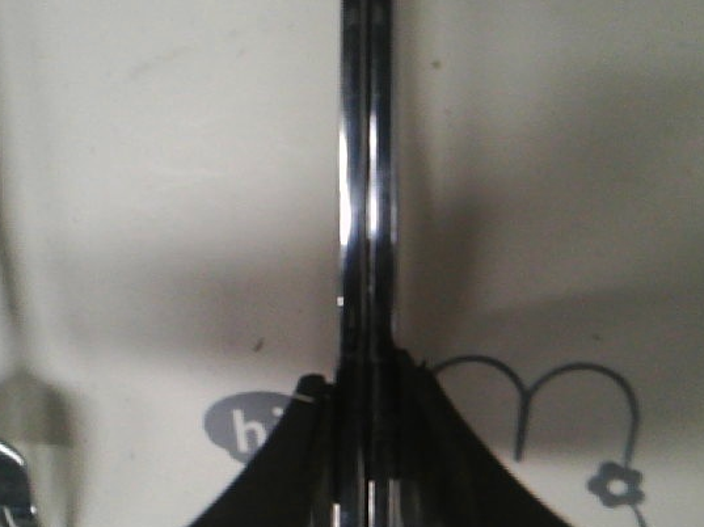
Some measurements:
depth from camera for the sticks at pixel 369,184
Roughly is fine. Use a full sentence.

The estimated depth of the sticks at pixel 369,184 from the camera is 12 cm.

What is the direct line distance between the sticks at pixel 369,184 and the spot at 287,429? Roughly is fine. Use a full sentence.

As the crow flies, the sticks at pixel 369,184 to the spot at 287,429 is 5 cm.

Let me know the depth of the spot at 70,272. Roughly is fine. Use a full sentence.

Relative to the camera, the spot at 70,272 sits at a depth of 13 cm.

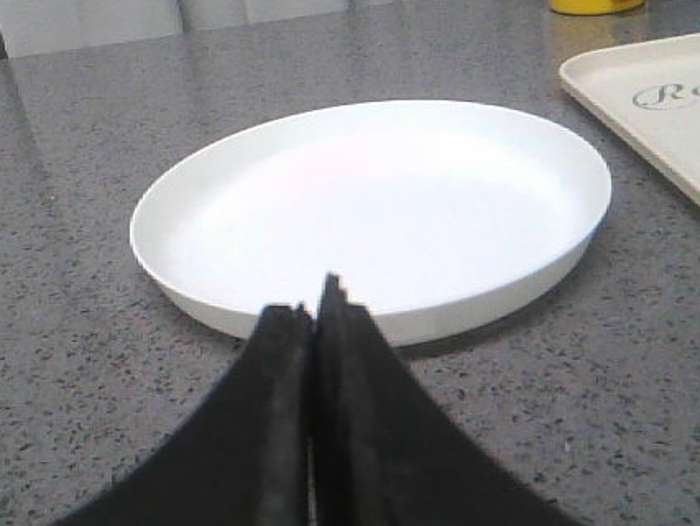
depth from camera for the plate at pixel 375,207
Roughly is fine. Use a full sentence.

The estimated depth of the plate at pixel 375,207 from the camera is 35 cm.

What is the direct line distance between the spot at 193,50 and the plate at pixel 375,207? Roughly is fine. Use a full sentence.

As the crow flies, the spot at 193,50 to the plate at pixel 375,207 is 35 cm.

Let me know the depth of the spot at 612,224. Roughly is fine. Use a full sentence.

Relative to the camera, the spot at 612,224 sits at a depth of 31 cm.

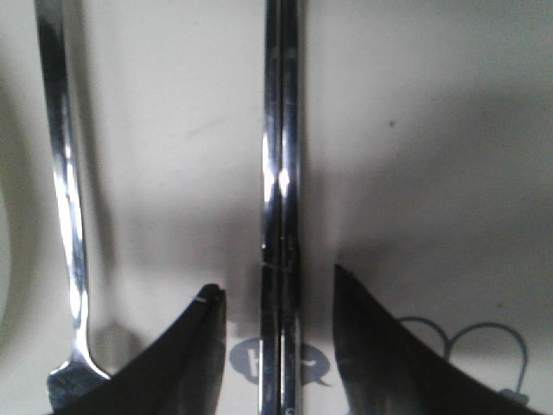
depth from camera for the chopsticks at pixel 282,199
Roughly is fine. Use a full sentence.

The estimated depth of the chopsticks at pixel 282,199 from the camera is 12 cm.

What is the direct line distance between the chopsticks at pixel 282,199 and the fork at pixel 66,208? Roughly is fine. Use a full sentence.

As the crow flies, the chopsticks at pixel 282,199 to the fork at pixel 66,208 is 6 cm.

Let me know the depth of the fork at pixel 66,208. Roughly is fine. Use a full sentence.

Relative to the camera, the fork at pixel 66,208 sits at a depth of 13 cm.

